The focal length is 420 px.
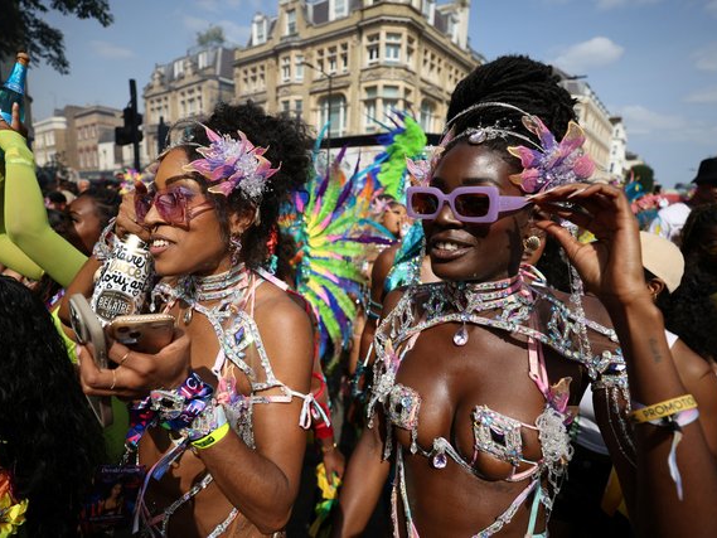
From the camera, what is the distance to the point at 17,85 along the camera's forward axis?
83.6 inches

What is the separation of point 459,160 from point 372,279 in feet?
6.97

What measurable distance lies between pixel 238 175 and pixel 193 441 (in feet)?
3.44

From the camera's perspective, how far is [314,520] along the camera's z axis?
2.55 meters

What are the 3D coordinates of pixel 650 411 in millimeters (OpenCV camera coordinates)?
(654, 318, 924)

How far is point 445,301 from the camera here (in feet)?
5.30

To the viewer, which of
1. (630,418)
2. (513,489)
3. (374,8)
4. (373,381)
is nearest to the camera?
(630,418)

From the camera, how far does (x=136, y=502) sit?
160 cm

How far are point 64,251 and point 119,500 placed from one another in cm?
132

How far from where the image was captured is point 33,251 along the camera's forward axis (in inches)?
84.7

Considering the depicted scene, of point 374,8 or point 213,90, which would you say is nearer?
point 374,8

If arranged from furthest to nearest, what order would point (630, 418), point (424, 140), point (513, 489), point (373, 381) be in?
point (424, 140) > point (373, 381) > point (513, 489) > point (630, 418)

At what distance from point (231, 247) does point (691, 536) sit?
170cm

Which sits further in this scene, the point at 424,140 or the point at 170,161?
the point at 424,140

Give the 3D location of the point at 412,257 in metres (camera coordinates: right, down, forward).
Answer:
(0.43, -0.09, 3.32)

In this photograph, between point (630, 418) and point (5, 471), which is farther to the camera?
point (5, 471)

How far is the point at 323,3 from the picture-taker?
40.5 metres

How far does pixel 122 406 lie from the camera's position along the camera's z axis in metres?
1.84

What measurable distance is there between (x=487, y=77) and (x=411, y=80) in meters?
36.8

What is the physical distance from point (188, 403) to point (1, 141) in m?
1.89

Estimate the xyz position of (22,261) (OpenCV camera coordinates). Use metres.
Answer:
(-2.02, -0.05, 2.55)

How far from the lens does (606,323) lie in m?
1.39

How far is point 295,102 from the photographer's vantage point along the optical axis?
40.8 metres
